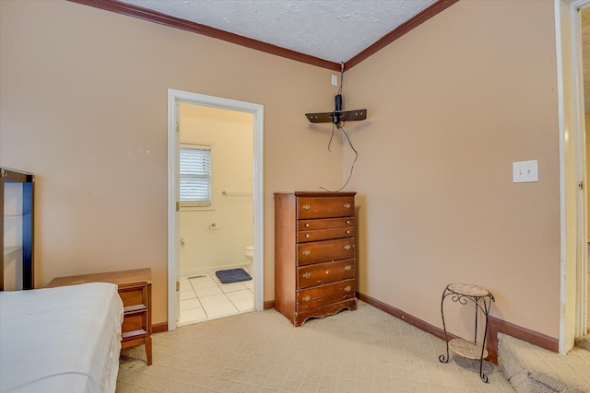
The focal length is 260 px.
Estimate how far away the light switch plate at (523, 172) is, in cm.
157.4
